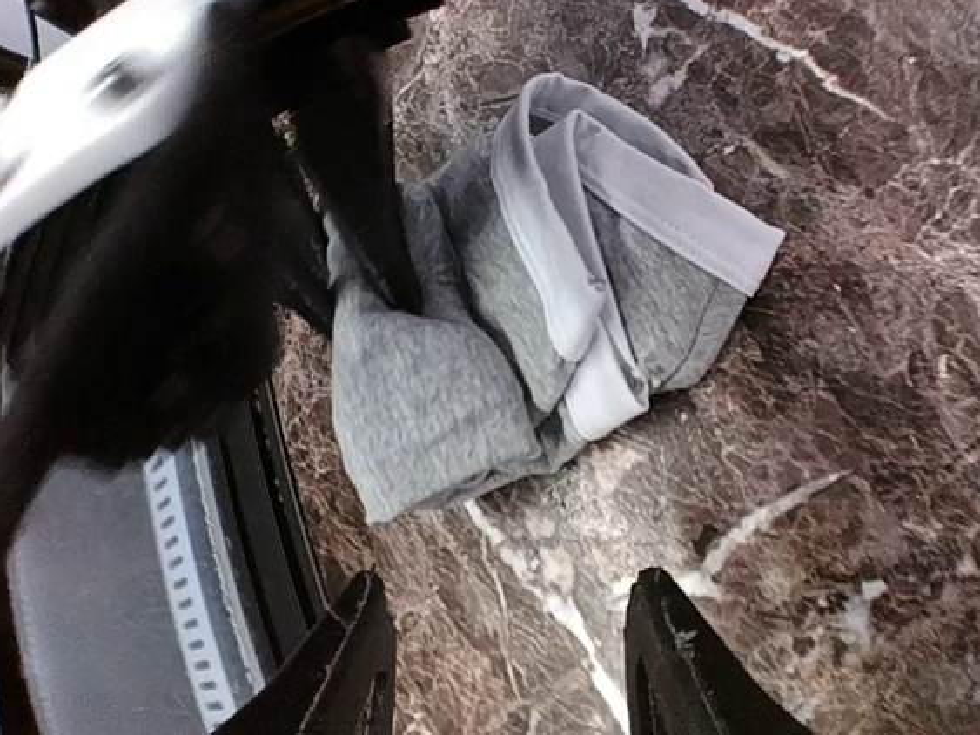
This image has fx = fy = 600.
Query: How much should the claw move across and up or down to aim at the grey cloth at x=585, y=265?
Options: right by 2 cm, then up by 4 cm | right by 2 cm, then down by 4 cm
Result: right by 2 cm, then up by 4 cm
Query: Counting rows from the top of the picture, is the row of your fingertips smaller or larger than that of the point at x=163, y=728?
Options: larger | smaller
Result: smaller
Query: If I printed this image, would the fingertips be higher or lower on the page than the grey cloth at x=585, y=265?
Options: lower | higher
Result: lower
